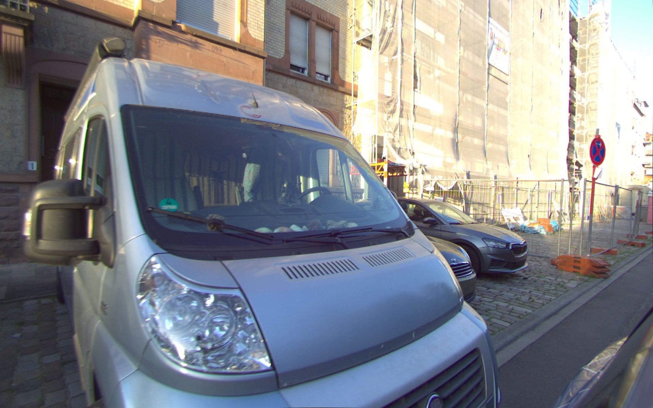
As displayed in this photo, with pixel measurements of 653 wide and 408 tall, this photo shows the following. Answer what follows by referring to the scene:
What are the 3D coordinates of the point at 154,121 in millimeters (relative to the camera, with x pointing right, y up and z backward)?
(-986, 448, -1989)

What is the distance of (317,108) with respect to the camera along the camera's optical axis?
2.96 meters

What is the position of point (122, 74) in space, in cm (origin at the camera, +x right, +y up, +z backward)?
(-120, 73, -203)

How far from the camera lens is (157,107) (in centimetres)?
188

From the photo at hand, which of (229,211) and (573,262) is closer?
(229,211)

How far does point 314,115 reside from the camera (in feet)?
8.99

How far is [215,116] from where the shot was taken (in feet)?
6.68

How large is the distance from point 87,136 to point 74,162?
26 cm

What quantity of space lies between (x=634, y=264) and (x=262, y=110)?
1019 cm

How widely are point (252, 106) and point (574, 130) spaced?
3092cm

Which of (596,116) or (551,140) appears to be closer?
(551,140)

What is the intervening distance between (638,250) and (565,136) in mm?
15168

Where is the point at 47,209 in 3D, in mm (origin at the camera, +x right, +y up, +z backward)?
(-1158, -40, -1425)

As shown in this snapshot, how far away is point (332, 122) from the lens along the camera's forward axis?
3189mm

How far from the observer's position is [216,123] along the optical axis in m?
2.12

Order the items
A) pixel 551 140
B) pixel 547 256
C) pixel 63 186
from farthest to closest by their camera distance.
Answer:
1. pixel 551 140
2. pixel 547 256
3. pixel 63 186

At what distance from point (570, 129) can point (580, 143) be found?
6.52 metres

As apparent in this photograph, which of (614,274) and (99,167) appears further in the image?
(614,274)

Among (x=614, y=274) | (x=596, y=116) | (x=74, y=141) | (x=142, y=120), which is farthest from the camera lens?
(x=596, y=116)

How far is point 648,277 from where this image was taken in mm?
6767

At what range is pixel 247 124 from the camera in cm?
219

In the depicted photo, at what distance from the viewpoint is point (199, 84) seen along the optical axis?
2.21 metres

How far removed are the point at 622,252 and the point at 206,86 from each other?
12.4 metres
